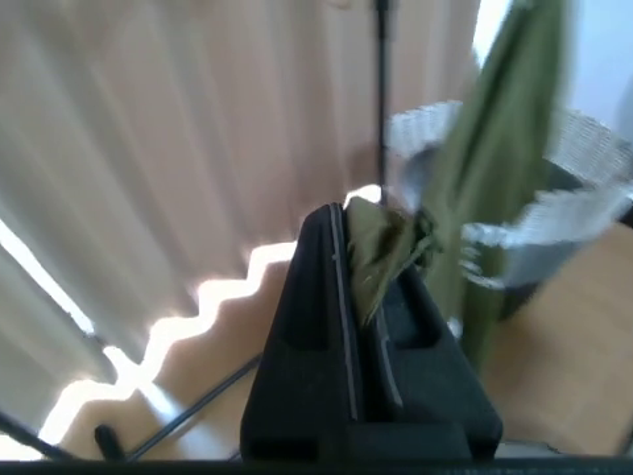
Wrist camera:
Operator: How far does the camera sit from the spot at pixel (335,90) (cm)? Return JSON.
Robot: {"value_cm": 107.4}
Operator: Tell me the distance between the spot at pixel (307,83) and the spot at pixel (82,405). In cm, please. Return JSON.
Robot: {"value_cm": 96.6}
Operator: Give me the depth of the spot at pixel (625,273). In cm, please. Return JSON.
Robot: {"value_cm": 119.0}
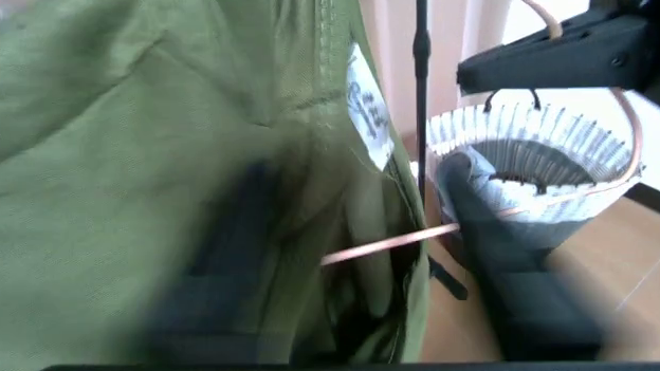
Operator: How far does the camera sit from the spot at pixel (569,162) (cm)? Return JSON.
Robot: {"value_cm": 103.4}
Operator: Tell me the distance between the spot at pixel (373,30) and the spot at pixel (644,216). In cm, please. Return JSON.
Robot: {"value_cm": 115.7}
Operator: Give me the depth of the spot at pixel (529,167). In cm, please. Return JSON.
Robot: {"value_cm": 113.9}
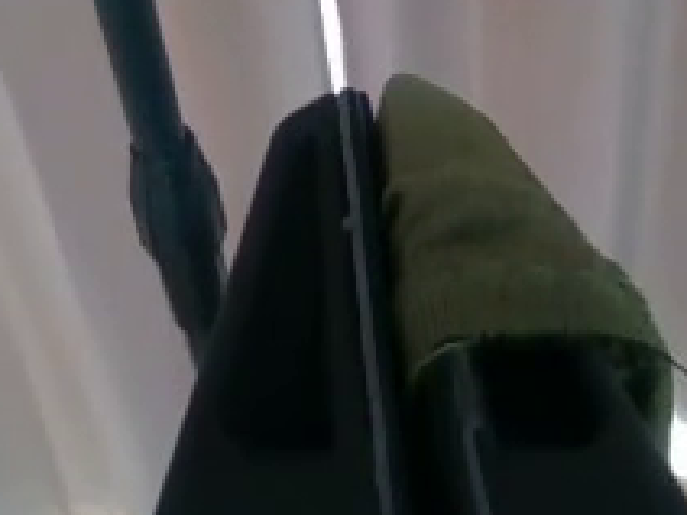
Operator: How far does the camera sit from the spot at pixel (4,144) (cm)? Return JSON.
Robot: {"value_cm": 69.5}
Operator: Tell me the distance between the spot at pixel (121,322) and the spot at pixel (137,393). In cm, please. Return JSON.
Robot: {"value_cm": 10.1}
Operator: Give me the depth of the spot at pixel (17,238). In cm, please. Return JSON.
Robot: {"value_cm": 77.5}
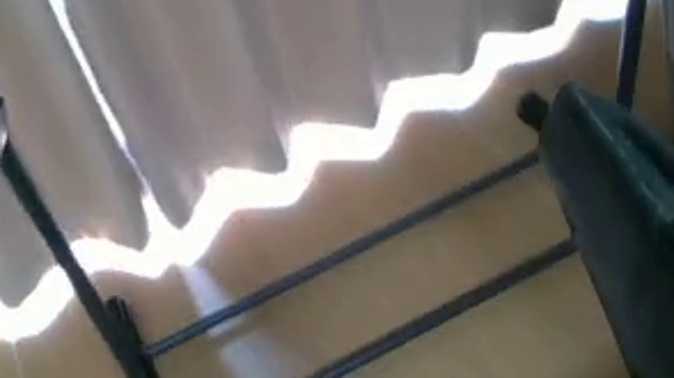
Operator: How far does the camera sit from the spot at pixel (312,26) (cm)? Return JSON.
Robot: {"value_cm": 110.0}
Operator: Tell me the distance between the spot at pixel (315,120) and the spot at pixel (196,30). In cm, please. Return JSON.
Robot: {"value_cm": 29.9}
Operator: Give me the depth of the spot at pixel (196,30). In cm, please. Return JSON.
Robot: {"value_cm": 100.3}
